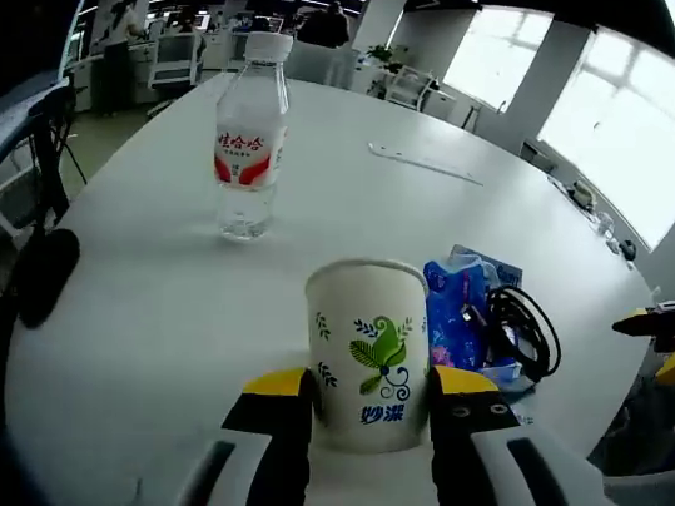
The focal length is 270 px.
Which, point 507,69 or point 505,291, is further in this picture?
point 507,69

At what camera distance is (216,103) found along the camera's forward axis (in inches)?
19.16

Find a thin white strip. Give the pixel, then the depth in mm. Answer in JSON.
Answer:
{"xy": [427, 162], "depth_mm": 516}

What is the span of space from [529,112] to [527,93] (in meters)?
0.270

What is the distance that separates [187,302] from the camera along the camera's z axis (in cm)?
17.7

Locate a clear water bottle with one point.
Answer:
[251,133]

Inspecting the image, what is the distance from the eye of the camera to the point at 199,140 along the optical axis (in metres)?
0.349

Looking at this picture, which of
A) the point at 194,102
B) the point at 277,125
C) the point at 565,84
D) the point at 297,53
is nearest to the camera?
the point at 277,125

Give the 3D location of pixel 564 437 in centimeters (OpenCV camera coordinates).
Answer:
(22.3, 19.4, 14.2)

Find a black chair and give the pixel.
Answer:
[43,268]

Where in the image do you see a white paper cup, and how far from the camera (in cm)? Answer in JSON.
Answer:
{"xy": [366, 351], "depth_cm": 9.8}

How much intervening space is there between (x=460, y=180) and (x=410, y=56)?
5.490 meters

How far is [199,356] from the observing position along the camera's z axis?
153 mm

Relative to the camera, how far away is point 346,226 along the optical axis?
0.945 feet

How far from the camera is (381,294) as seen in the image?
0.104m

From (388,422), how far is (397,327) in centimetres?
4.0

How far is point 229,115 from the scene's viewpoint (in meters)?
0.152

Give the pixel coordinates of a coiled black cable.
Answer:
(522, 327)

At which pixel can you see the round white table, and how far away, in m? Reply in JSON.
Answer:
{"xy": [149, 318], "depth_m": 0.157}

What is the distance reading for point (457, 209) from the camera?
1.308 feet

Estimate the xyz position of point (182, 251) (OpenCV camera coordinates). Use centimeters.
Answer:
(-14.0, -0.2, 20.8)

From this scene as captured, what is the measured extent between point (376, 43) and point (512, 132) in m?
3.622

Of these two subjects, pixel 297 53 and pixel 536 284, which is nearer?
pixel 536 284
